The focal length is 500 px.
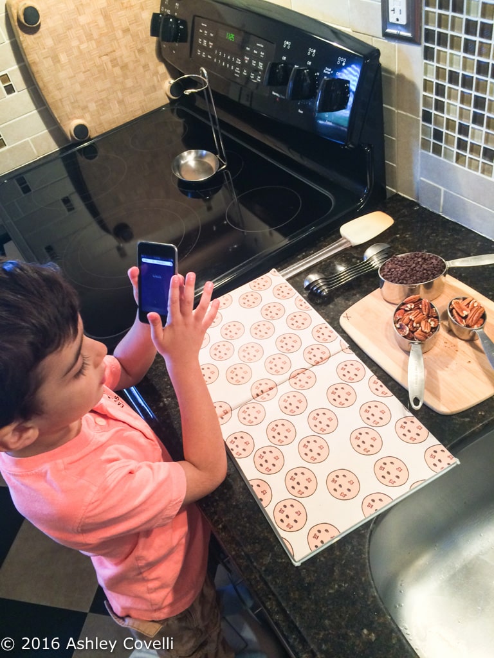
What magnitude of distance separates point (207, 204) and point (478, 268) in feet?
2.02

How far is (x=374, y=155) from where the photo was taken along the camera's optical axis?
981 millimetres

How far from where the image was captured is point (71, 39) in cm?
132

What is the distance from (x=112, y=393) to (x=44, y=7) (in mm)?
1077

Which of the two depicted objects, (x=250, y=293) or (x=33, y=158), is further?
(x=33, y=158)

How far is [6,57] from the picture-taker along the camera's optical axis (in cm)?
132

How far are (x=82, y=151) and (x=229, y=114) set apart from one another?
0.47 meters

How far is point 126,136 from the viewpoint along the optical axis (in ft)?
4.87

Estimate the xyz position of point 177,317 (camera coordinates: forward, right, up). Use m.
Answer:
(0.69, -0.10, 0.02)

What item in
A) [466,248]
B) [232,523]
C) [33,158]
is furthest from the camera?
[33,158]

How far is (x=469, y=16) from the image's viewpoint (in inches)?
27.2

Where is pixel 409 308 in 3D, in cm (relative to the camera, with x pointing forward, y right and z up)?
(75, 25, 3)

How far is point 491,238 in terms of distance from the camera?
0.87 m

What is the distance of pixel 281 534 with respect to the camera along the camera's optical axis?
613 mm

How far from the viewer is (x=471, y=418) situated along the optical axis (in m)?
0.68

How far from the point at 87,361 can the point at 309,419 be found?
319 millimetres

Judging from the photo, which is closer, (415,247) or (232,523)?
(232,523)

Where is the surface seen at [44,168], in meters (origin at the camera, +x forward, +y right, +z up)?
(1.45, -0.59, 0.47)

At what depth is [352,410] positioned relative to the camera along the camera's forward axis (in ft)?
2.34

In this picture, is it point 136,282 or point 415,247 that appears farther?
point 415,247

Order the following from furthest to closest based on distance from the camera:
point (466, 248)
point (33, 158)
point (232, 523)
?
point (33, 158) → point (466, 248) → point (232, 523)

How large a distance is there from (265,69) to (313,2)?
0.15 metres

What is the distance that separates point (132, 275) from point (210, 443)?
0.27m
